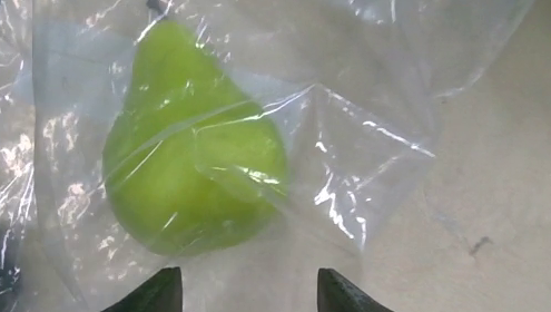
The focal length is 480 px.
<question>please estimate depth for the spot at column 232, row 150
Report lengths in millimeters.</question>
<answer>192</answer>
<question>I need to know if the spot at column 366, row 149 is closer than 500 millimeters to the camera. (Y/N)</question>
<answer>Y</answer>
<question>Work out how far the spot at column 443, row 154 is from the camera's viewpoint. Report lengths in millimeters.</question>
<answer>244</answer>
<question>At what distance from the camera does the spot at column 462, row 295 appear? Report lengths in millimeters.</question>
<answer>253</answer>
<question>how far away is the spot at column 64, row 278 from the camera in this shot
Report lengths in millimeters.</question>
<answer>219</answer>
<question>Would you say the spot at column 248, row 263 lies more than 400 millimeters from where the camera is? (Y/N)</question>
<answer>N</answer>
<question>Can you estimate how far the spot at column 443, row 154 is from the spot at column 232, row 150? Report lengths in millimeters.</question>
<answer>114</answer>
